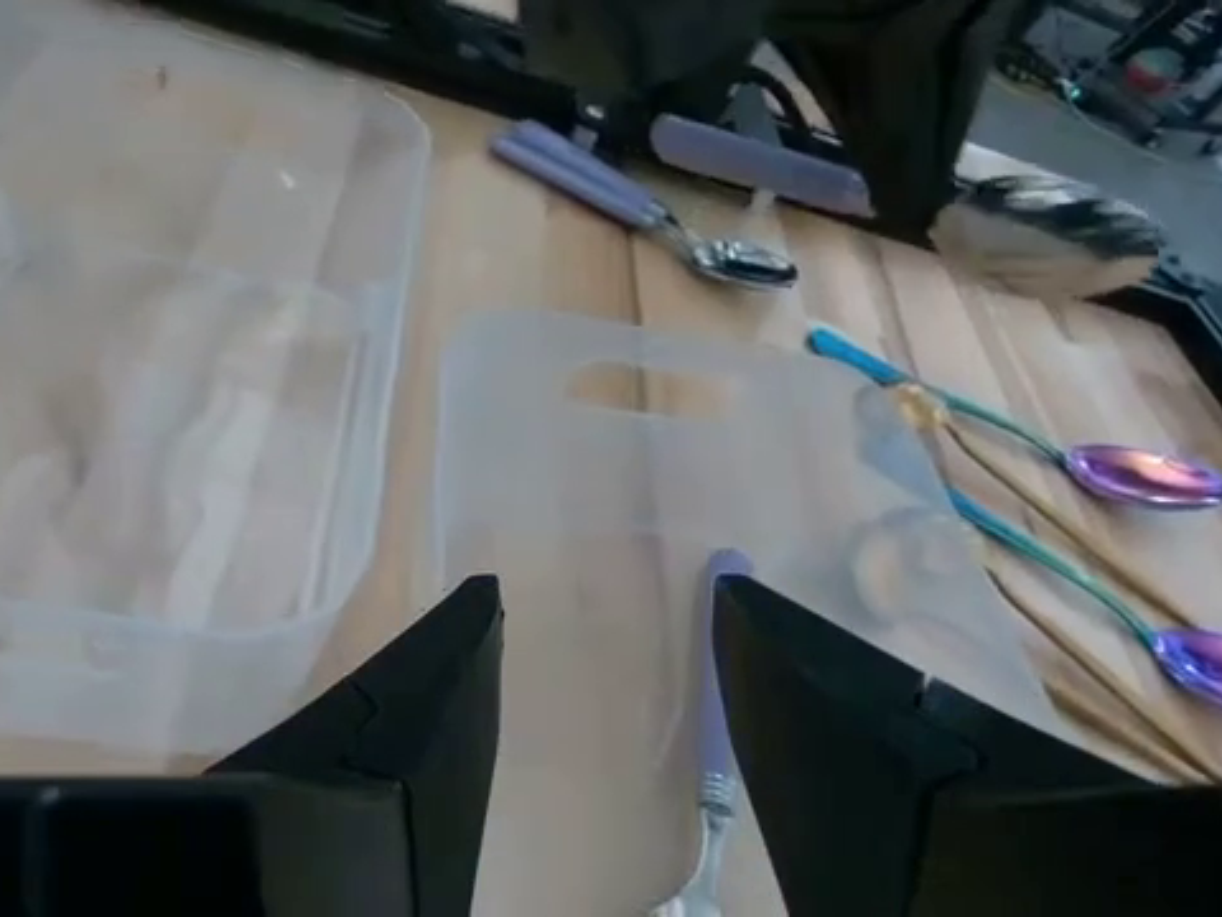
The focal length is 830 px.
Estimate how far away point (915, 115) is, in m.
0.212
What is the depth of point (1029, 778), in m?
0.059
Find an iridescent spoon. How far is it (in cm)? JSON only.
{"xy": [1134, 475], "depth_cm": 39.9}
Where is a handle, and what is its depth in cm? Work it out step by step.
Location: (625, 202)
Edge pixels: (502, 133), (660, 215)
Apparent size = sqrt((660 - 502)^2 + (215 - 133)^2) = 178 px
Real size ≈ 9.3 cm
Depth = focal length * real size / apparent size = 830 * 9.3 / 178 = 43.4 cm
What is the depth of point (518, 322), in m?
0.355
